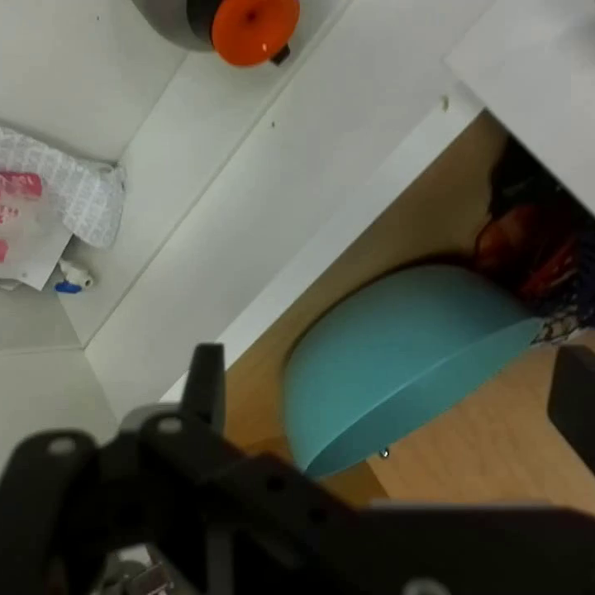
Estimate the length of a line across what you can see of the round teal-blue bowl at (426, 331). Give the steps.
Physical size ≈ 14.2 cm
Opposite edges: (284, 423), (500, 289)
Size in the image = sqrt((500 - 284)^2 + (423 - 289)^2) = 254 px
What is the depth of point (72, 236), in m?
0.957
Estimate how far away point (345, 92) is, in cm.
67.6
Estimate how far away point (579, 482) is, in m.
0.483
